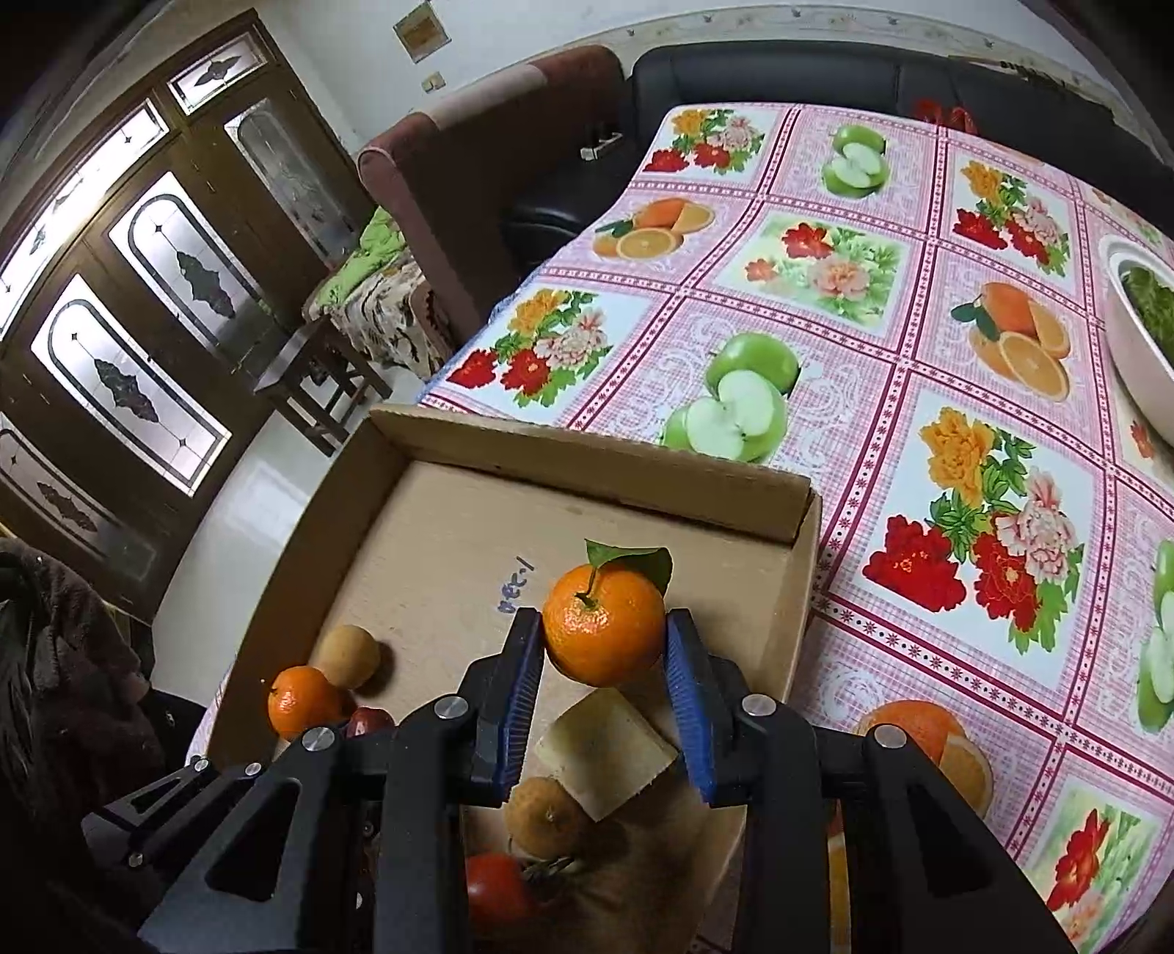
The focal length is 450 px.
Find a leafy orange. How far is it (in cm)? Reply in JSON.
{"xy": [602, 629], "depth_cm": 10.9}
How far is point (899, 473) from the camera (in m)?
0.146
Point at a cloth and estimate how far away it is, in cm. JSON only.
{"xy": [916, 352], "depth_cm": 16.5}
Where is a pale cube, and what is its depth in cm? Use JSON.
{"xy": [604, 752], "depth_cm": 10.9}
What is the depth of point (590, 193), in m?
0.969
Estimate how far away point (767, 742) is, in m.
0.068
